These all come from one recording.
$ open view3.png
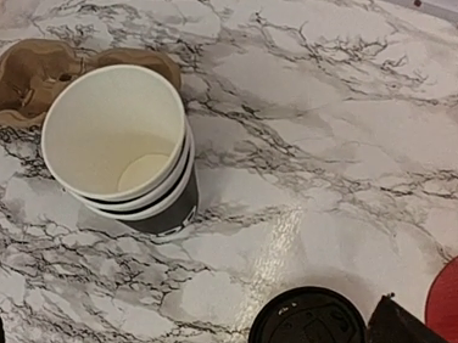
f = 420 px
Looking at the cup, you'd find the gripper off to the right in this shot.
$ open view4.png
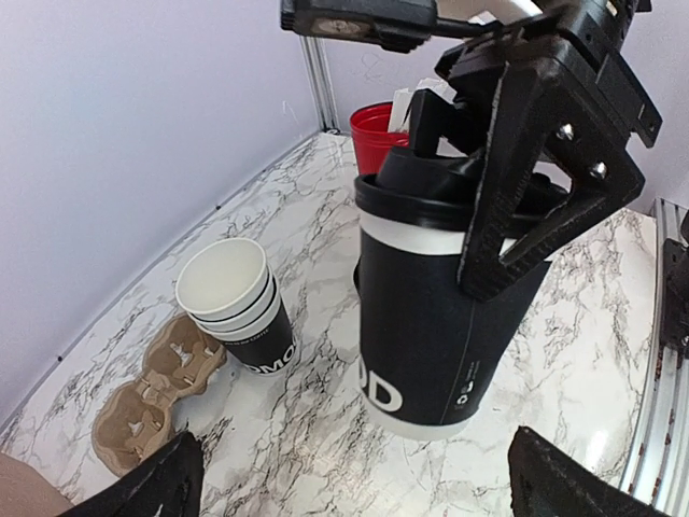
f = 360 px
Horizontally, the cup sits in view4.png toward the left.
